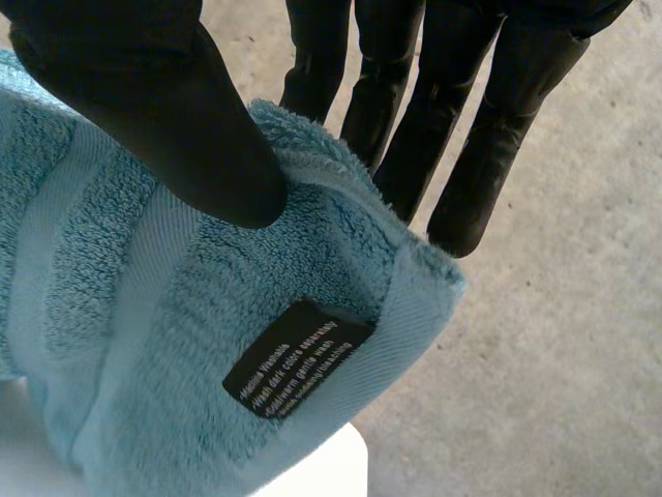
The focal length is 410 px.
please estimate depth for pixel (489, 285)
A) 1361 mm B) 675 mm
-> B
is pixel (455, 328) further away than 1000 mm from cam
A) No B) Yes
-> A
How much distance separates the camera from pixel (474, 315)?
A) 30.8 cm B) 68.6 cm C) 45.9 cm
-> B
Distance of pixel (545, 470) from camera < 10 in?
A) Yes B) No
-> B
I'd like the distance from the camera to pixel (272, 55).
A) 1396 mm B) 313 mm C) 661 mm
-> C
